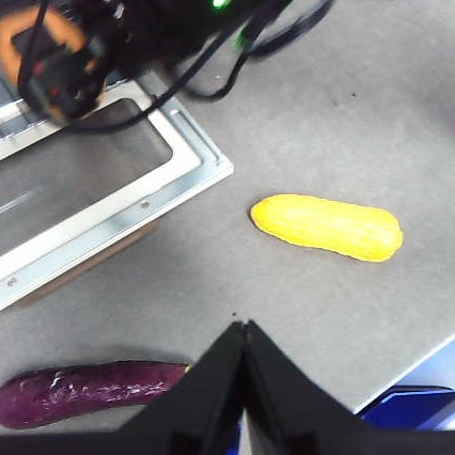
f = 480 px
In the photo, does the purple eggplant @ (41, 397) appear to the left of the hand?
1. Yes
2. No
1
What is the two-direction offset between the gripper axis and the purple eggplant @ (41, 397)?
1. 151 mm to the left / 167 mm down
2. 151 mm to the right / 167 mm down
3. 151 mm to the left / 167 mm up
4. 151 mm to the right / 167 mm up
1
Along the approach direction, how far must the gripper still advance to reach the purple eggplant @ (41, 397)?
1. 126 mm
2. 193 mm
2
